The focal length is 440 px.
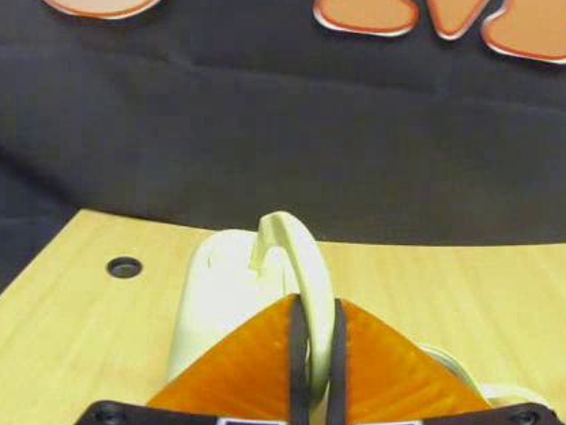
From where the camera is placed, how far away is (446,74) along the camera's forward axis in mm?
505

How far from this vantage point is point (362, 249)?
0.719 metres

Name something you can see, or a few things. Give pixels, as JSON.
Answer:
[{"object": "handle", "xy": [293, 255]}]

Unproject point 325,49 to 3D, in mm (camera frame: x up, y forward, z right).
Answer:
(226, 500, 52)

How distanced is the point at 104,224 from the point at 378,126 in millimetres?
498

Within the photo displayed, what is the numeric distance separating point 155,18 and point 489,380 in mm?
672

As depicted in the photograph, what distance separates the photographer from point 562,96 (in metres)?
0.508

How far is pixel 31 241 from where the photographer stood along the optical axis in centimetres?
75.0

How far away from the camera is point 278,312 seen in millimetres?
140

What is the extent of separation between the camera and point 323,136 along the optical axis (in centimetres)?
59.1

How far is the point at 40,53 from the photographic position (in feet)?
1.770

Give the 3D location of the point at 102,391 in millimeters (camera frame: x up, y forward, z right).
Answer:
(-245, 435, -205)

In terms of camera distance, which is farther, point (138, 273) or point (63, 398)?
point (138, 273)

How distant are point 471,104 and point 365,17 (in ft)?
0.660

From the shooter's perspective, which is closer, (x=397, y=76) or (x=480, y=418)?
(x=480, y=418)

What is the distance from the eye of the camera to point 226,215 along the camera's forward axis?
2.353ft

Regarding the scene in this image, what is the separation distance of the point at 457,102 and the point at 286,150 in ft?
0.825

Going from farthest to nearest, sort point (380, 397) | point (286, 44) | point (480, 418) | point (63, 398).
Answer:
1. point (286, 44)
2. point (63, 398)
3. point (380, 397)
4. point (480, 418)
